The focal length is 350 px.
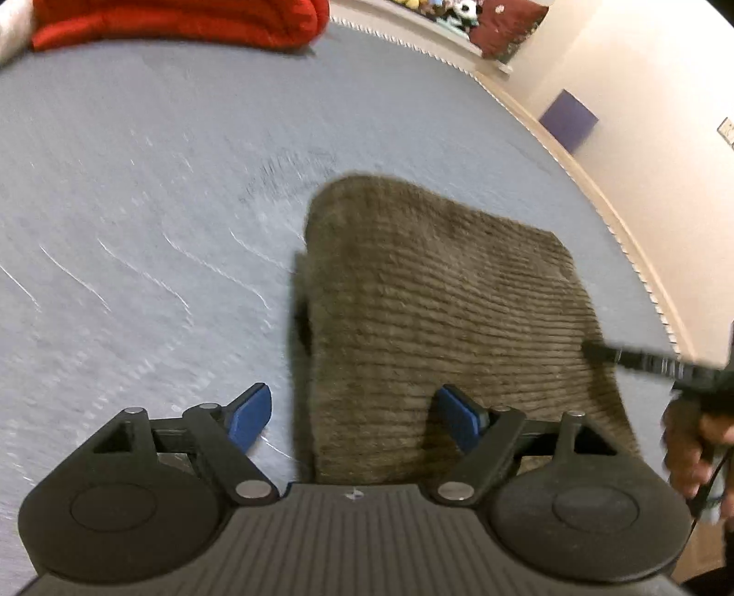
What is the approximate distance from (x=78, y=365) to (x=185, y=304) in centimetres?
8.5

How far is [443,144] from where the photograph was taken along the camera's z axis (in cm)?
56.8

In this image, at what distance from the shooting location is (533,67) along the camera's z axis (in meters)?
1.185

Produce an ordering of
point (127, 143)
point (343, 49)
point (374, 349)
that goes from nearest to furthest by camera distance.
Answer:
point (374, 349), point (127, 143), point (343, 49)

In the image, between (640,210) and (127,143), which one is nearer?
(127,143)

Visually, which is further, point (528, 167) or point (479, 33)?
point (479, 33)

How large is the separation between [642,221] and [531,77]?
2.734 feet

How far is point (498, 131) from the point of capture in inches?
33.23

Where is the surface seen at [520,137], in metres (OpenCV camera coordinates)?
(0.490, -0.514, 0.934)

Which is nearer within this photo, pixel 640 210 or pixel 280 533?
pixel 280 533

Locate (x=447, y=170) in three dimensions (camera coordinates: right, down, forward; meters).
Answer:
(0.127, -0.199, 0.502)

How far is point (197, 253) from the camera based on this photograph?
0.756ft

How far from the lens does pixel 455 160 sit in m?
0.543

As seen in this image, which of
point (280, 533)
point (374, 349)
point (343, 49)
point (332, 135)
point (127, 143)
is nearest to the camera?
point (280, 533)

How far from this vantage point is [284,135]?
0.365m

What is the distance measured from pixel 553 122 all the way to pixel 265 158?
1.266m

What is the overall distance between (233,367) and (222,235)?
11.0 cm

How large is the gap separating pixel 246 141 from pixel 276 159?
1.70 inches

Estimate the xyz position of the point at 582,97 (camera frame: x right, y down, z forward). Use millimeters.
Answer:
(942, -880, 1091)

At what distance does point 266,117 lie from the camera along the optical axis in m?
0.375

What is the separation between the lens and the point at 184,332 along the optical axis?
0.639 ft

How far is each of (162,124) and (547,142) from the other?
3.626 ft

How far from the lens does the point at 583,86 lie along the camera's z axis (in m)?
1.072
